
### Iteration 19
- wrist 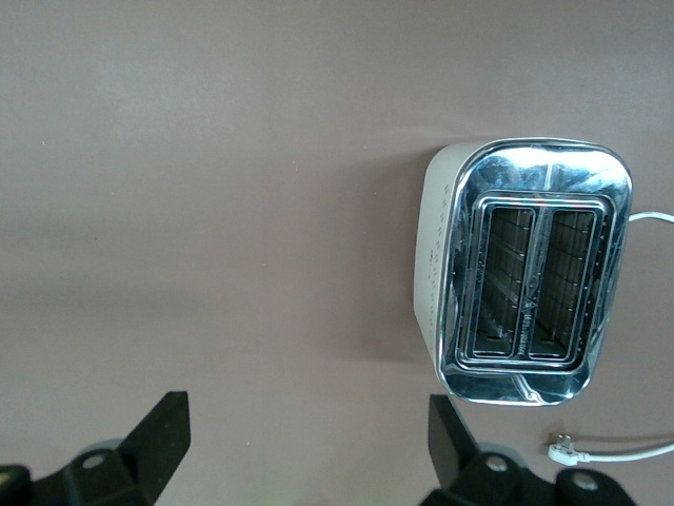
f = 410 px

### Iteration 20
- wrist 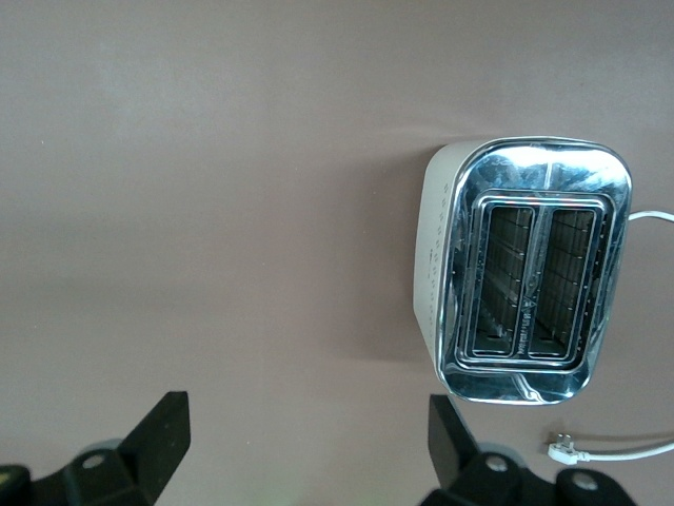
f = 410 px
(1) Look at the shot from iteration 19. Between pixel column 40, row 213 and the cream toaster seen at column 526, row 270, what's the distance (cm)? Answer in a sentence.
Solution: The distance separating pixel column 40, row 213 and the cream toaster seen at column 526, row 270 is roughly 59.6 centimetres.

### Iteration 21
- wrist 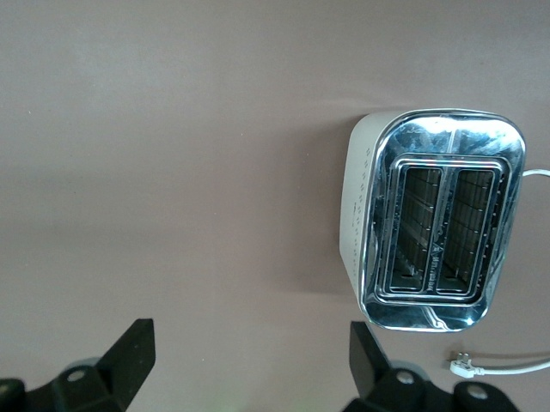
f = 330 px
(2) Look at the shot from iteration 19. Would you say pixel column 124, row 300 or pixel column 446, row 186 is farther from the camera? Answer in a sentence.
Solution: Of pixel column 124, row 300 and pixel column 446, row 186, the one farther from the camera is pixel column 124, row 300.

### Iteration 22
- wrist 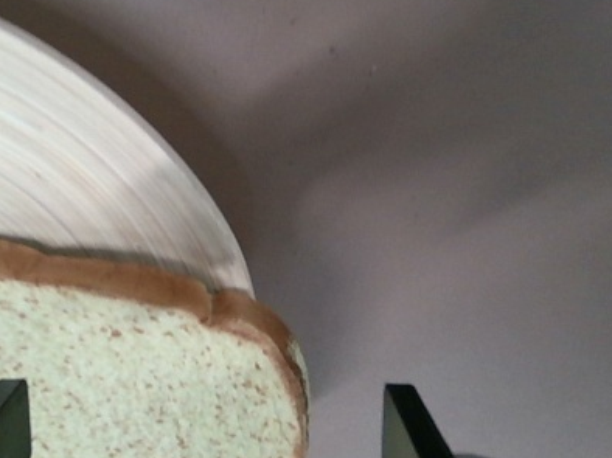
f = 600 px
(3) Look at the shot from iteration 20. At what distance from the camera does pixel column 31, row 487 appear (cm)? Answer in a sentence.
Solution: Pixel column 31, row 487 sits 10.2 centimetres from the camera.
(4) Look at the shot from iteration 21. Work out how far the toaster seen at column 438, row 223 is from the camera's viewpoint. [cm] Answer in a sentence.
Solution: Along the camera's viewing axis, the toaster seen at column 438, row 223 is 35.0 centimetres out.

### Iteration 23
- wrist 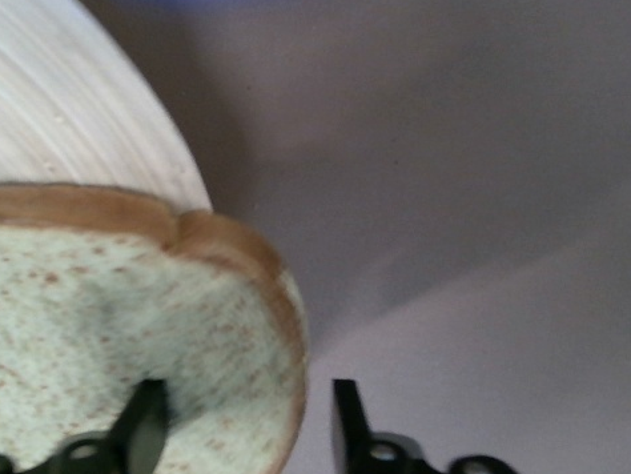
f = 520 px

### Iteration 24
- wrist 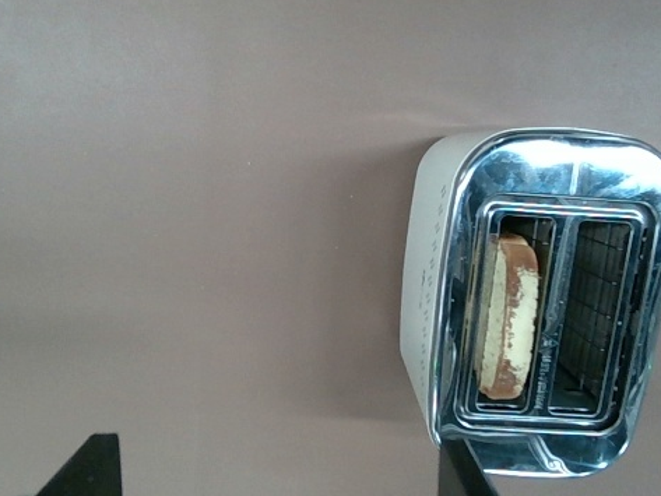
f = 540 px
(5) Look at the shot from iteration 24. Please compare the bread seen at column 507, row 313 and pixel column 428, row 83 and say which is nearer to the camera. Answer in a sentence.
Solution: Of the bread seen at column 507, row 313 and pixel column 428, row 83, nearest the camera position is the bread seen at column 507, row 313.
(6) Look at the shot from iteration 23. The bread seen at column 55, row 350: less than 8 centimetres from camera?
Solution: No.
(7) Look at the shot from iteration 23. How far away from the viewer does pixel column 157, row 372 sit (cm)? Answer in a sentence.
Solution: The distance between the lens and pixel column 157, row 372 is 14.3 centimetres.
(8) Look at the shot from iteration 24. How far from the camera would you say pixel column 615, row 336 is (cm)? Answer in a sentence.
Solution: Pixel column 615, row 336 sits 37.8 centimetres from the camera.
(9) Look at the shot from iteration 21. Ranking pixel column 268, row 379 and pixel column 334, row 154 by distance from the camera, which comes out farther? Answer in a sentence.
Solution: Of pixel column 268, row 379 and pixel column 334, row 154, the one farther from the camera is pixel column 268, row 379.
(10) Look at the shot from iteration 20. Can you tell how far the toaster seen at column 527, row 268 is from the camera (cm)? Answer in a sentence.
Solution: The range from the camera to the toaster seen at column 527, row 268 is 36.1 centimetres.
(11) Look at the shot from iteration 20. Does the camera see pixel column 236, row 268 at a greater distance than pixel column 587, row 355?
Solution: Yes.
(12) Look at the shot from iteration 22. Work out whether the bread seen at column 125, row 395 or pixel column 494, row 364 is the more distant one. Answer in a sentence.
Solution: Comparing the bread seen at column 125, row 395 with pixel column 494, row 364, the object at greater depth is pixel column 494, row 364.
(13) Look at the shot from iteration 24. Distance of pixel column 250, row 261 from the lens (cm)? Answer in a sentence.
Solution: The distance between the lens and pixel column 250, row 261 is 53.9 centimetres.
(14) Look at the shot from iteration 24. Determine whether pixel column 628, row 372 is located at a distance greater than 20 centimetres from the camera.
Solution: Yes.
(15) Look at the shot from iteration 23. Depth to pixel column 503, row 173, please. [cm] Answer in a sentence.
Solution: From where the picture was taken, pixel column 503, row 173 is about 18.1 centimetres away.
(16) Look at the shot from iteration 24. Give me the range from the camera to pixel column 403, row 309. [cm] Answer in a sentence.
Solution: Pixel column 403, row 309 is at a depth of 52.0 centimetres.
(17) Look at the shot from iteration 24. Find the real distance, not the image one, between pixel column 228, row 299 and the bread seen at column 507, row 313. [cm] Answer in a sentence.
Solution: The vector from pixel column 228, row 299 to the bread seen at column 507, row 313 has a length of 30.7 centimetres.
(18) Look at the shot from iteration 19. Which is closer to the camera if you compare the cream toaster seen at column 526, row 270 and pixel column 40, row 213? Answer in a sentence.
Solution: Out of the cream toaster seen at column 526, row 270 and pixel column 40, row 213, closest to the camera is the cream toaster seen at column 526, row 270.
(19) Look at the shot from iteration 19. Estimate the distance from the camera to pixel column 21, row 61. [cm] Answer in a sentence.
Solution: The photo places pixel column 21, row 61 at a depth of 49.3 centimetres.
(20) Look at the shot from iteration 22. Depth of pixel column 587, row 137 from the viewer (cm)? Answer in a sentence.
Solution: The range from the camera to pixel column 587, row 137 is 23.3 centimetres.
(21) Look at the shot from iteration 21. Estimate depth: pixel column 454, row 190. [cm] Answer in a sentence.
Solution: The camera depth at pixel column 454, row 190 is 33.8 centimetres.
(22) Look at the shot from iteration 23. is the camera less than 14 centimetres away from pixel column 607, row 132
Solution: No.
